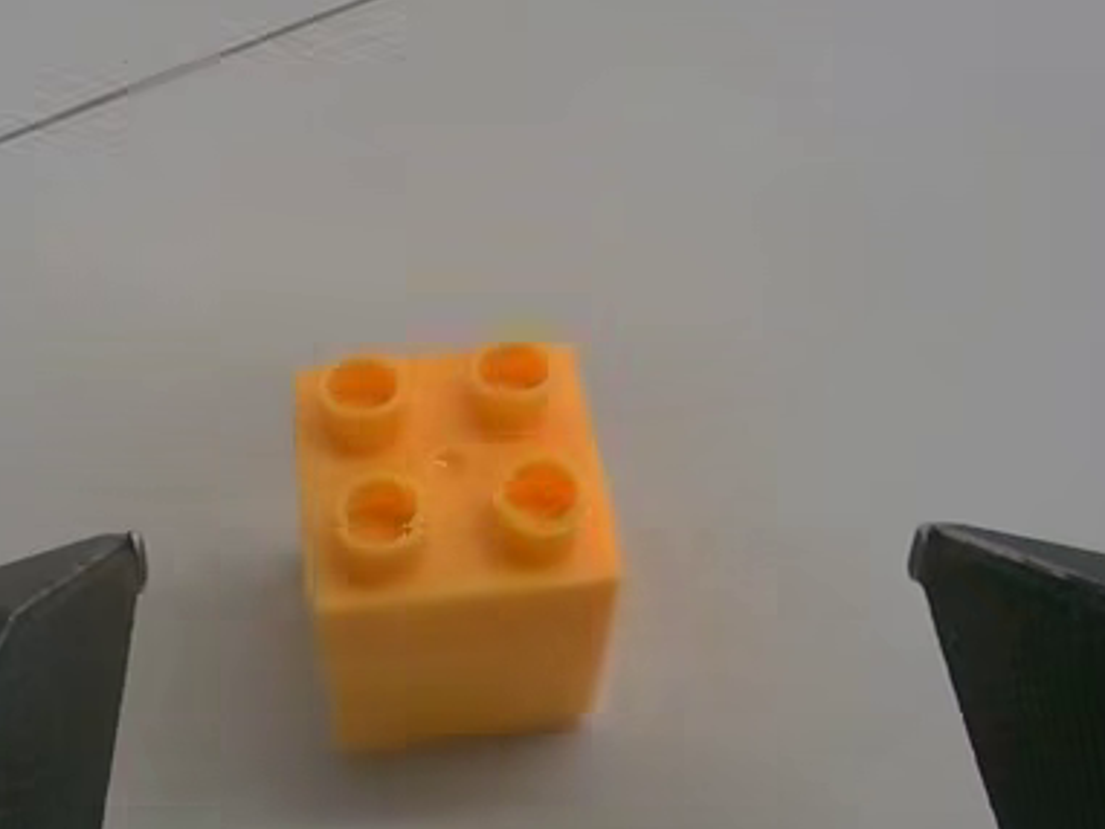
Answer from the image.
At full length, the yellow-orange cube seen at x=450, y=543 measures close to 40 millimeters.
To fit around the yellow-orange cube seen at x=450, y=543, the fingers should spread 29 millimeters.
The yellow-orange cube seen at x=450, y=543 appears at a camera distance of 105 millimeters.
